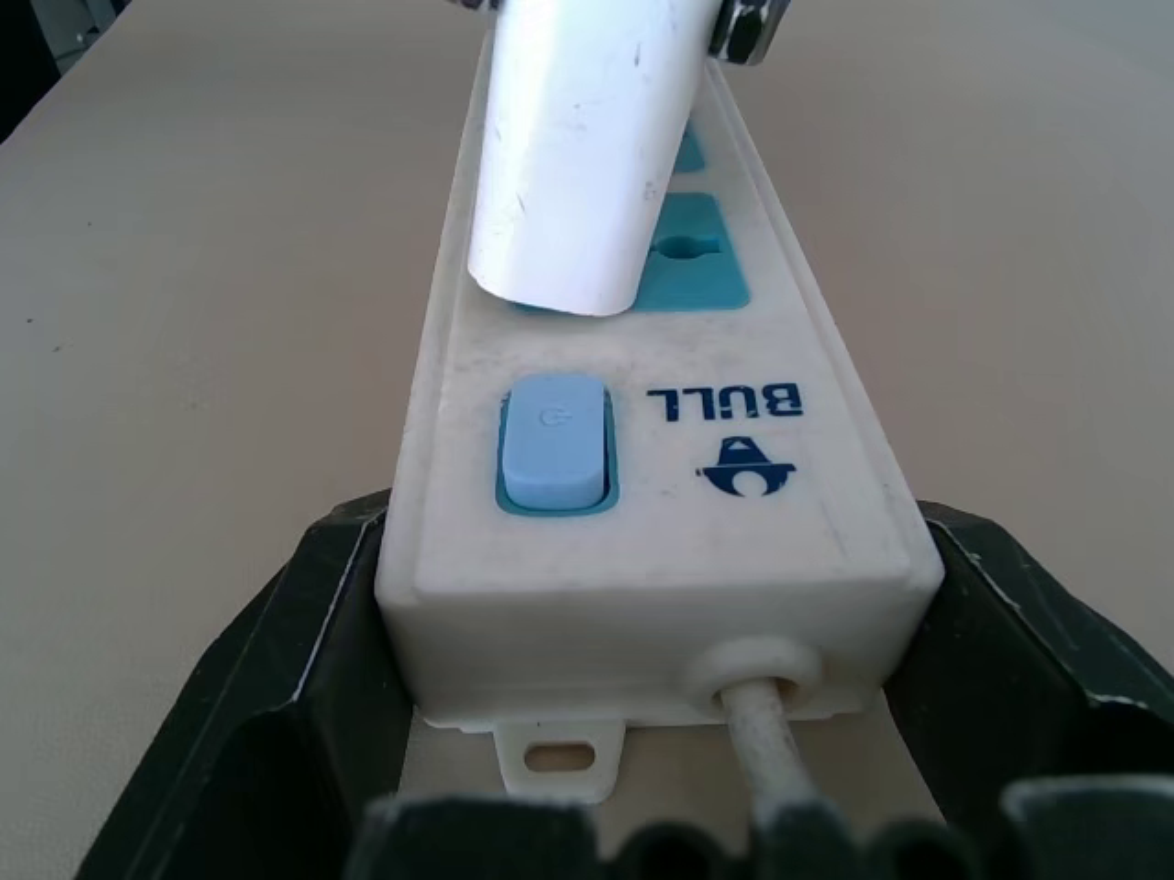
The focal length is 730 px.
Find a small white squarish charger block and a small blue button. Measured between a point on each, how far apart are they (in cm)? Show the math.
Small white squarish charger block: pixel (653, 512), depth ≈ 7.3 cm
Small blue button: pixel (556, 435), depth ≈ 7.6 cm
Gap across the image ≈ 1.3 cm
Depth gap = 7.6 − 7.3 = 0.3 cm
Distance = √(gap across the image² + depth gap²) = √(1.3² + 0.3²) = 1.3 cm
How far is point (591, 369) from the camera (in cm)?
8.8
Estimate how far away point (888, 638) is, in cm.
7.4
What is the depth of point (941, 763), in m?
0.073
